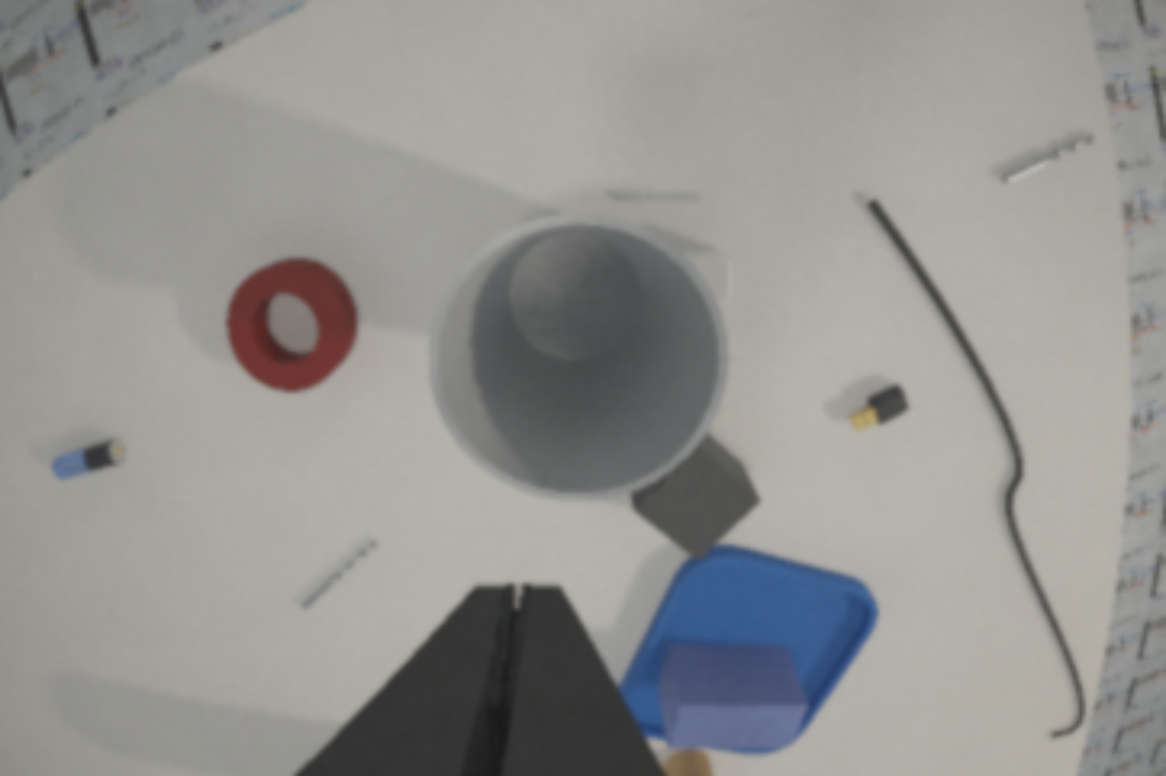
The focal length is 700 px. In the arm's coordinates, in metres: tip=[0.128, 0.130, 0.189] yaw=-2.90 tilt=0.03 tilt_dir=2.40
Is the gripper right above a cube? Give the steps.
Cube: pixel (713, 268)
Spot straight below the gripper: (550, 320)
Offset right in the picture ≈ 0.069 m
Offset up in the picture ≈ 0.025 m
Picture right, in the arm's axes = (cos(yaw), sin(yaw)) = (cos(-2.90), sin(-2.90)) = (-0.971, -0.239)
Picture up, in the arm's axes = (-sin(yaw), cos(yaw)) = (0.239, -0.971)
Move = offset right × picture right + offset up × picture up = 0.069 × (-0.971, -0.239) + 0.025 × (0.239, -0.971) = (-0.061, -0.041) m
Target = tip + move = (0.128, 0.130) + (-0.061, -0.041) = (0.067, 0.089) m
Distance to move = √((-0.061)² + (-0.041)²) = 0.073 m
Lined up (within 0.02 m)? 0.073 ≥ 0.02, so no
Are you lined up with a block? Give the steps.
Block: pixel (729, 697)
Spot straight below the gripper: (550, 320)
Offset right in the picture ≈ 0.088 m
Offset up in the picture ≈ -0.185 m
Picture right, in the arm's axes = (cos(yaw), sin(yaw)) = (cos(-2.90), sin(-2.90)) = (-0.971, -0.239)
Picture up, in the arm's axes = (-sin(yaw), cos(yaw)) = (0.239, -0.971)
Move = offset right × picture right + offset up × picture up = 0.088 × (-0.971, -0.239) + (-0.185) × (0.239, -0.971) = (-0.130, 0.159) m
Target = tip + move = (0.128, 0.130) + (-0.130, 0.159) = (-0.002, 0.289) m
Distance to move = √((-0.130)² + 0.159²) = 0.205 m
Lined up (within 0.02 m)? 0.205 ≥ 0.02, so no
